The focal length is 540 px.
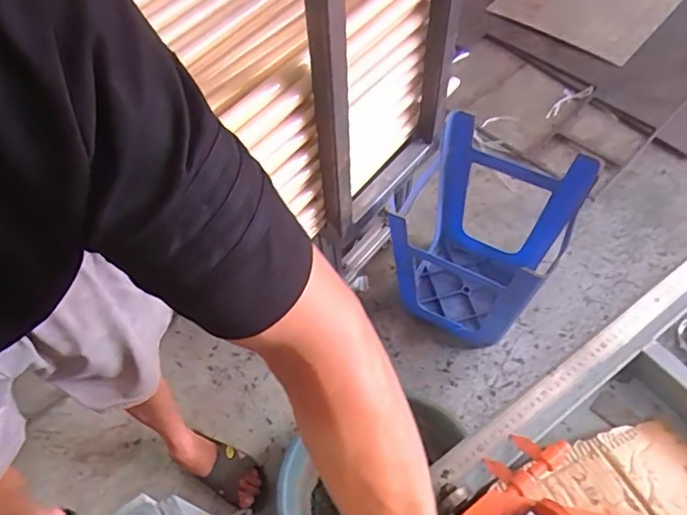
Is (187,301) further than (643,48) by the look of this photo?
No

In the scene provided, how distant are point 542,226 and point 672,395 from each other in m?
0.633

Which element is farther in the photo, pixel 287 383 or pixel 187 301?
pixel 287 383

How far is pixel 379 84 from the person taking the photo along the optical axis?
3.363 feet

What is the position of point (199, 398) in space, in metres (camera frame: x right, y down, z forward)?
(-0.344, 0.337, 1.290)

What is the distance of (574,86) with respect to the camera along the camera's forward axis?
168.3 cm

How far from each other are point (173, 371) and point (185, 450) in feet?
0.843

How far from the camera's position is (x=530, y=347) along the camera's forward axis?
1.308m

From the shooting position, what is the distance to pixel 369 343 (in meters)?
0.334

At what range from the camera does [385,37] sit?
0.929 meters

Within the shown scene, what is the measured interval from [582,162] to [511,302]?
1.077 feet

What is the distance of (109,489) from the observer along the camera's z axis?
1208 mm

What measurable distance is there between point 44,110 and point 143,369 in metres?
0.657

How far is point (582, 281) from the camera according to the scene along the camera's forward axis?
1.395 metres

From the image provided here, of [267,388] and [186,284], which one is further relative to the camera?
[267,388]

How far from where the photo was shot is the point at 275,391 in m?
1.261

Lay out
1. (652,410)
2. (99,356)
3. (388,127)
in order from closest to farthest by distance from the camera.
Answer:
(652,410), (99,356), (388,127)

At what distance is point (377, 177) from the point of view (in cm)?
106.4

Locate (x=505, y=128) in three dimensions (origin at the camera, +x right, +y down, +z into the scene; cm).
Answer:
(50.2, -40.0, 167.4)

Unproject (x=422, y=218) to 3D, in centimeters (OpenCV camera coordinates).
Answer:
(21.4, -10.5, 146.3)

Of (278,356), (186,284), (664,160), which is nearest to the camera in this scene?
(186,284)

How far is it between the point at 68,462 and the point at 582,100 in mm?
1722

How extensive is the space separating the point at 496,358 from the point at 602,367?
68.7 centimetres
